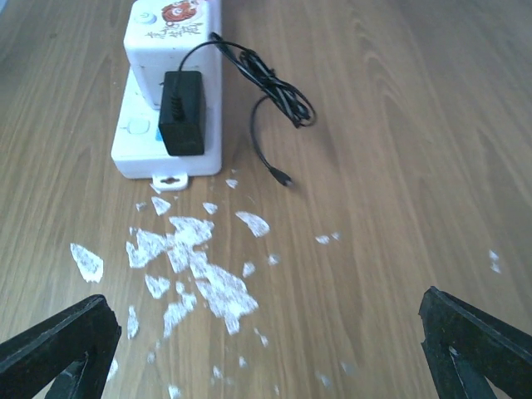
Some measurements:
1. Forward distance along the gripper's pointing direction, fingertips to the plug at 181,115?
In the pointing direction, the distance still to close between the jaws and the plug at 181,115 is 5.2 in.
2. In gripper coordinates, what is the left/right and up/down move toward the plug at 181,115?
The in-plane displacement from the gripper axis to the plug at 181,115 amounts to 2.1 in to the left and 1.2 in up.
